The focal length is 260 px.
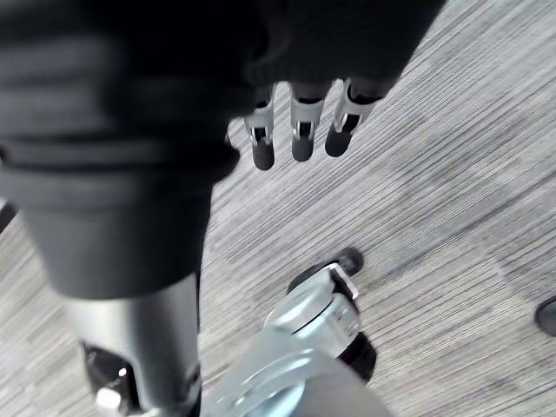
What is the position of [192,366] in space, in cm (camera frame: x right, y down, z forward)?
(-2.5, 4.9, 8.6)

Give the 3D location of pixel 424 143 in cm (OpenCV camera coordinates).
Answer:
(28.0, -13.3, 48.0)

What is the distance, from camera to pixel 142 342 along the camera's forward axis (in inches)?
2.64

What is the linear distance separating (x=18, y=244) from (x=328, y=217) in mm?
986

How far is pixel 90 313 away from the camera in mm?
61

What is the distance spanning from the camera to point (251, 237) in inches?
22.87

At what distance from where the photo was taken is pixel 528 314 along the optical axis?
0.430m

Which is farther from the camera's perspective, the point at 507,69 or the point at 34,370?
the point at 34,370

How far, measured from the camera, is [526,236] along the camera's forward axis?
1.418 feet

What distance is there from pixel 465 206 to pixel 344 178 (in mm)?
211

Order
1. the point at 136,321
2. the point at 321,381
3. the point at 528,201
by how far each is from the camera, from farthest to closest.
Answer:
1. the point at 528,201
2. the point at 321,381
3. the point at 136,321

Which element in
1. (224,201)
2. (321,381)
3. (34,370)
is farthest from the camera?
(34,370)

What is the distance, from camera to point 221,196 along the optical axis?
1.992 feet

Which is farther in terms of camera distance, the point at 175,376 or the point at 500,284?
the point at 500,284

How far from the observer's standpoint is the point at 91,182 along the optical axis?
0.047 metres

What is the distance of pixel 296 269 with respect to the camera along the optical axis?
0.547 metres

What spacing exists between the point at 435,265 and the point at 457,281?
0.143ft

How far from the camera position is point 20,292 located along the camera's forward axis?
0.846 m

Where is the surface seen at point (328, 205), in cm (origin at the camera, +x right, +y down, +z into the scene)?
(11.8, -2.4, 52.9)

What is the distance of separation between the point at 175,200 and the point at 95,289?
2.7 centimetres

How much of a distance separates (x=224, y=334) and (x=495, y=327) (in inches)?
20.37

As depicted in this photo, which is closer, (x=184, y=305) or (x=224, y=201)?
(x=184, y=305)
